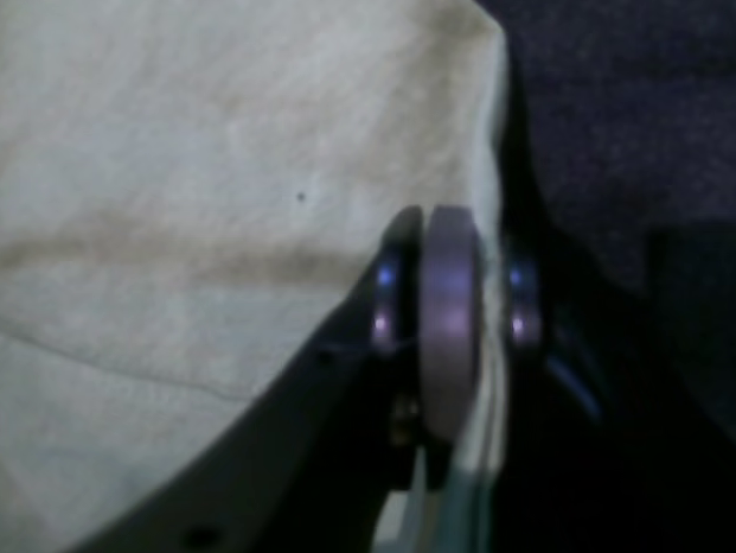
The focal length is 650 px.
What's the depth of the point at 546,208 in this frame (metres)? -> around 0.111 m
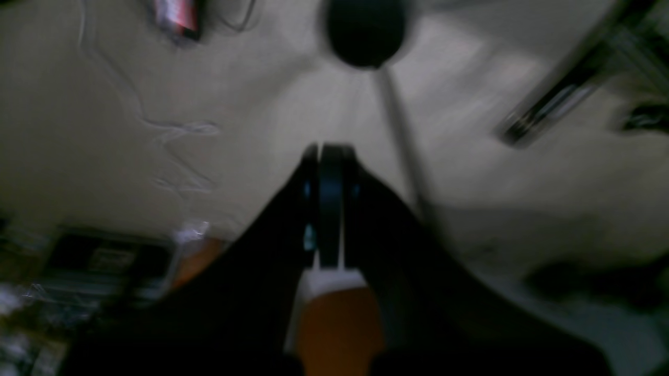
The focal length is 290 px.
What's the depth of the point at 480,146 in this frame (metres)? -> around 0.273 m
